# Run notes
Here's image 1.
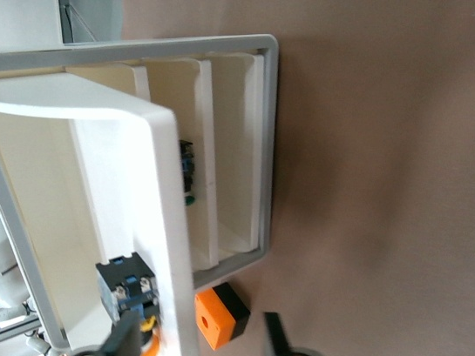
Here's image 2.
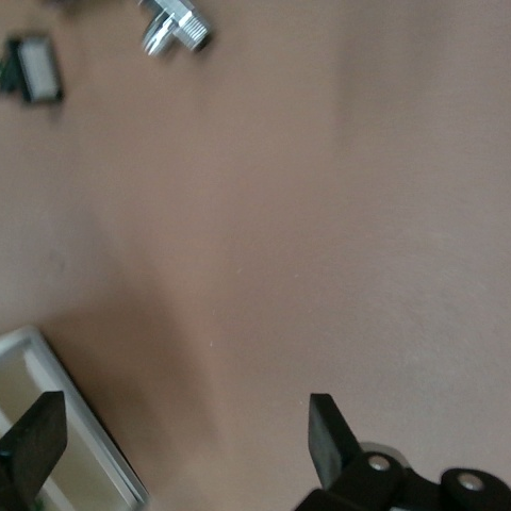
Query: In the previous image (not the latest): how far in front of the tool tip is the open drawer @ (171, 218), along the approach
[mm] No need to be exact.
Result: 10
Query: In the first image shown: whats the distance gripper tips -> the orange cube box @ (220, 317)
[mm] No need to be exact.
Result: 412
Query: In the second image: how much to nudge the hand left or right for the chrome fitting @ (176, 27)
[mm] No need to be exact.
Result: 14 to the left
